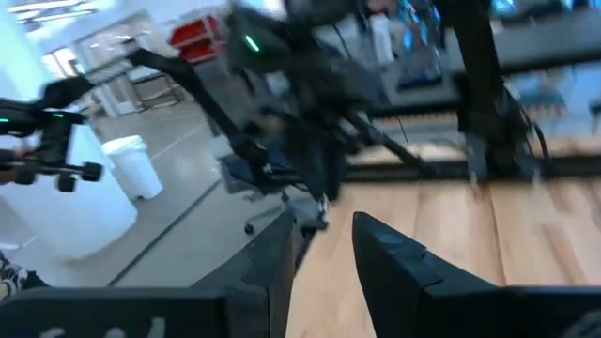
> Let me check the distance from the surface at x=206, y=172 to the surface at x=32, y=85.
1.56 m.
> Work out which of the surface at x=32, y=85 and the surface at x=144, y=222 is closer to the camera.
The surface at x=32, y=85.
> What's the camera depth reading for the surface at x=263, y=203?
2.40 m.
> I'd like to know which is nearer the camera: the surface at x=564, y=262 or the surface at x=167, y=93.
The surface at x=564, y=262.
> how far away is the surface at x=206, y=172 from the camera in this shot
3.25 m.
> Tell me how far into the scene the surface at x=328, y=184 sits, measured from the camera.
0.32 m.
